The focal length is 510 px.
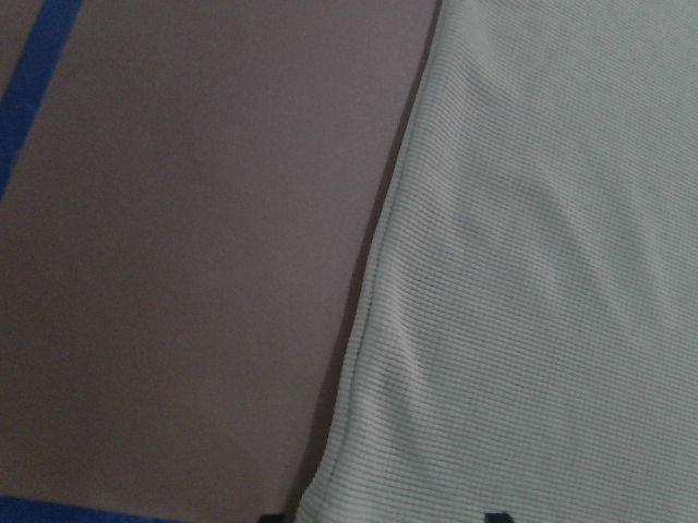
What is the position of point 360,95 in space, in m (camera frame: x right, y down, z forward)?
(0.004, -0.061, 0.183)

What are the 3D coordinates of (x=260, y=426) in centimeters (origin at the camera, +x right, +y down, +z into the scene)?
(-2.8, 5.0, 15.7)

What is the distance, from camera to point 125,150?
15.6 cm

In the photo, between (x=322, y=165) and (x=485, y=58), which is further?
(x=485, y=58)

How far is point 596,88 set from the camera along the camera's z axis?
0.717 ft

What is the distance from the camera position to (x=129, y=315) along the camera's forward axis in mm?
150

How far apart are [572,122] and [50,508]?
0.746 feet

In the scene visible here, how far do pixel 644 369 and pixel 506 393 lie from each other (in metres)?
0.07

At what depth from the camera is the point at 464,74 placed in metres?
0.20

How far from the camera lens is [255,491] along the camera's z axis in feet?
0.51

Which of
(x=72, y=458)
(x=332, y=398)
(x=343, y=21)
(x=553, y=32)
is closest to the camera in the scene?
(x=72, y=458)

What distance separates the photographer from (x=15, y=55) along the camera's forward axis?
0.15 m

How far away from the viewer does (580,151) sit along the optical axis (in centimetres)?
21.1

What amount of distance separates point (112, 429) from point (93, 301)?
3.7 cm

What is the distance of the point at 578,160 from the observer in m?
0.21

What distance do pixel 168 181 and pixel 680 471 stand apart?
22.4cm

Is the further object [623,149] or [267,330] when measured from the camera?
[623,149]

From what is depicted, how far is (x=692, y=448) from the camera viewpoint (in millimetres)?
207

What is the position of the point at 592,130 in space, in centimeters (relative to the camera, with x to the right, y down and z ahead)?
(10.3, -5.7, 21.5)

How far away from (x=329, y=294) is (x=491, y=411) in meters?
0.07

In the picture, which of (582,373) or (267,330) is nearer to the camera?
(267,330)

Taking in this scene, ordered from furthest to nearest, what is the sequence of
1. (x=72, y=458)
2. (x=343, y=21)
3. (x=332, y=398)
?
(x=343, y=21) > (x=332, y=398) > (x=72, y=458)

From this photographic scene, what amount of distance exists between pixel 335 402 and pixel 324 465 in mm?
20
